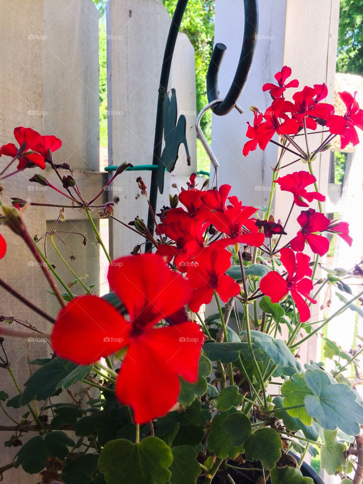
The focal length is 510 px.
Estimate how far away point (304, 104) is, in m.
0.29
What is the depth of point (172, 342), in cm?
14.9
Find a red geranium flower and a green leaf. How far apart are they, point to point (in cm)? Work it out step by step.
Red geranium flower: pixel (139, 334), depth ≈ 15.0 cm
Green leaf: pixel (51, 379), depth ≈ 27.2 cm
Difference across the image ≈ 7.3 cm
Depth difference = 27.2 - 15.0 = 12.2 cm
Straight-line distance = √(difference across the image² + depth difference²) = √(7.3² + 12.2²) = 14.2 cm
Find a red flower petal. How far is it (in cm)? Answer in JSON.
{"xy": [159, 369], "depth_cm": 14.3}
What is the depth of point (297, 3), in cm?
39.2
